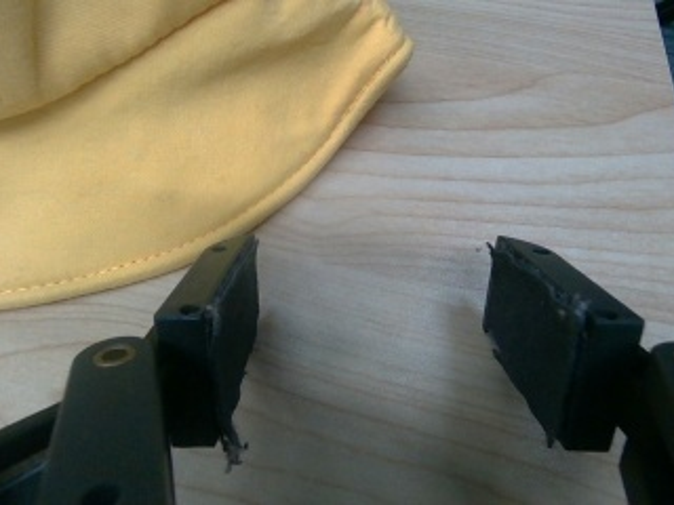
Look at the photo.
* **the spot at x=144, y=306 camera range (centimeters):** 11.0
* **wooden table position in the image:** x=533, y=148
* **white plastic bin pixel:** White plastic bin not visible.
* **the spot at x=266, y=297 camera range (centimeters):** 11.2
